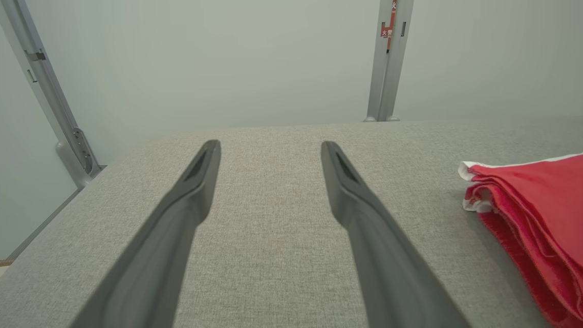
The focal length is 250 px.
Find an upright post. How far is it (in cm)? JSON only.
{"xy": [391, 61], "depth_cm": 66.7}
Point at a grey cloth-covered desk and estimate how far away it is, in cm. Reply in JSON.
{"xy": [265, 266], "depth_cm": 21.9}
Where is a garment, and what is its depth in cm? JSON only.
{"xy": [536, 205], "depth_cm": 17.5}
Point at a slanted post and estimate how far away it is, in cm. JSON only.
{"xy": [35, 61], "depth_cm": 71.4}
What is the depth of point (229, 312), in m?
0.19
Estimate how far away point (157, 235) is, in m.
0.07
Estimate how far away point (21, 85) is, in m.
0.63
